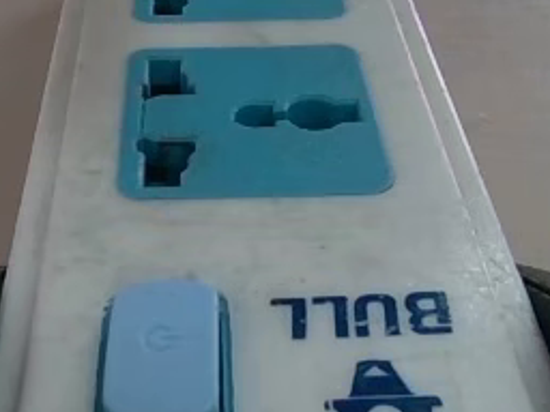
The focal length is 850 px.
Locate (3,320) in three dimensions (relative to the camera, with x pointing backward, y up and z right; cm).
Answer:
(-8.5, -1.2, -2.8)

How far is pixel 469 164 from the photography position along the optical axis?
0.356ft

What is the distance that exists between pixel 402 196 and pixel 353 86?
0.077 ft

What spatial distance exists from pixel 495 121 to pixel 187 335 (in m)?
0.108

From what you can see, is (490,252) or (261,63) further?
(261,63)

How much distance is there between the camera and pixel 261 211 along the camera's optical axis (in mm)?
98

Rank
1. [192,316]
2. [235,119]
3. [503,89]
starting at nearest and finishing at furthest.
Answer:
[192,316]
[235,119]
[503,89]

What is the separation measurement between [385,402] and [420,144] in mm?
41

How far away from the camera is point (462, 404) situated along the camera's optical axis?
0.079 m

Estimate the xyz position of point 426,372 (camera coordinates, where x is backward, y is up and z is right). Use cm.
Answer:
(-8.2, -1.6, 1.4)

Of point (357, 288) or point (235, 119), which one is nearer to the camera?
point (357, 288)

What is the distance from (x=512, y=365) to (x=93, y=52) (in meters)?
0.075

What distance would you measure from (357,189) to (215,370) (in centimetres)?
3.3

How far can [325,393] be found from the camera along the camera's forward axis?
7.9 centimetres

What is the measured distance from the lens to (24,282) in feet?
0.293

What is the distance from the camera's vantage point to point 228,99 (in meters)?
0.116

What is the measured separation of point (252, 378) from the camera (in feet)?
0.263

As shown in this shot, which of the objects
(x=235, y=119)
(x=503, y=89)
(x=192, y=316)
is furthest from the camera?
(x=503, y=89)

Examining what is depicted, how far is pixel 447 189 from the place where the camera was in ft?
0.340

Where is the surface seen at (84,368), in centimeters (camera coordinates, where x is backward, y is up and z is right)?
(-8.0, -1.6, -1.8)

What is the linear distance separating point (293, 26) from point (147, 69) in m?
0.024

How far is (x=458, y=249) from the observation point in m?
0.095
